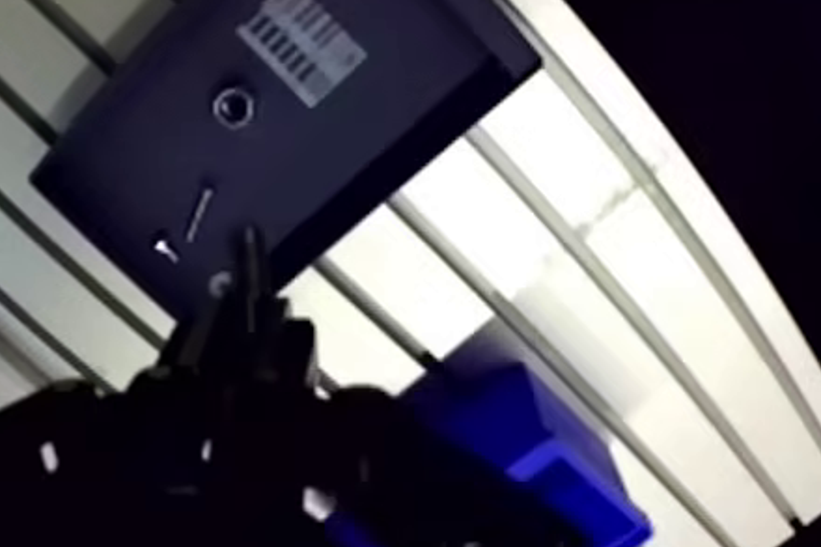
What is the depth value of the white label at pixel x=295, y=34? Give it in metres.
The depth is 0.307m.

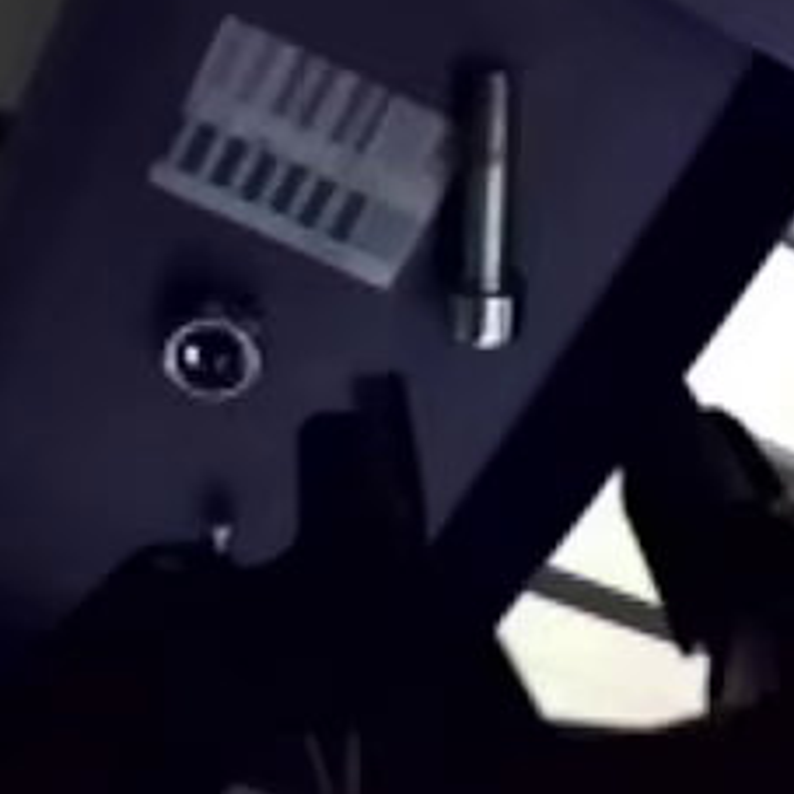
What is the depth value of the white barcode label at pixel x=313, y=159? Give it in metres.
The depth is 0.243m.

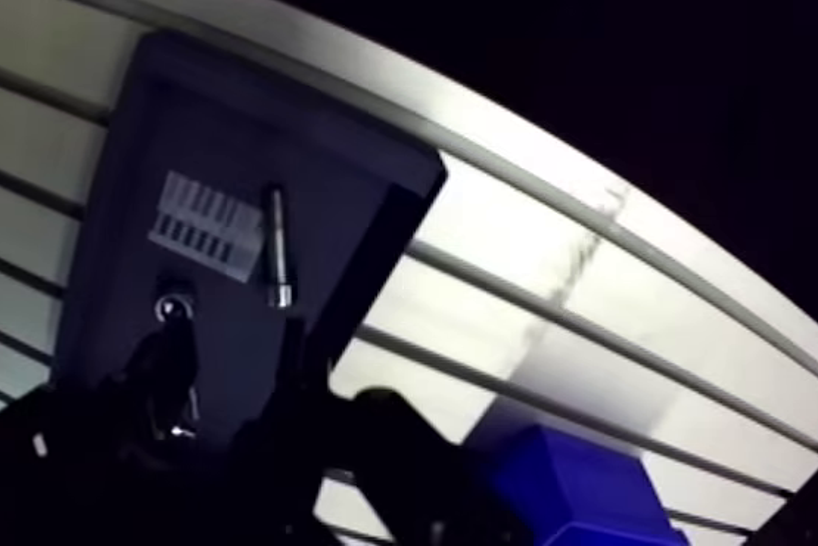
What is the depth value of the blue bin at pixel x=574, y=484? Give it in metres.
The depth is 0.257m.

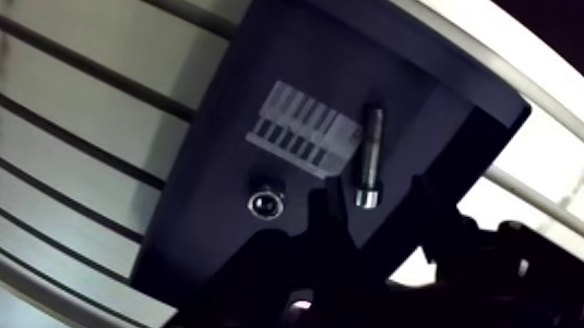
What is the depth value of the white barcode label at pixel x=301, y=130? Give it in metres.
The depth is 0.202m.

